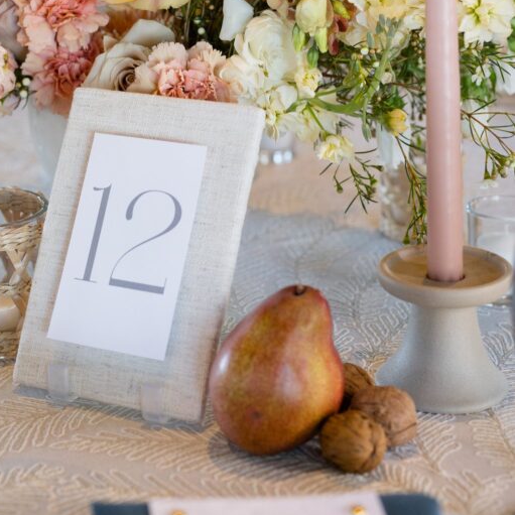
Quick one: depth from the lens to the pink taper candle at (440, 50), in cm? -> 82.2 cm.
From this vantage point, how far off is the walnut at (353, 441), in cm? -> 77.6 cm.
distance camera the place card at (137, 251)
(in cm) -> 86.9 cm.
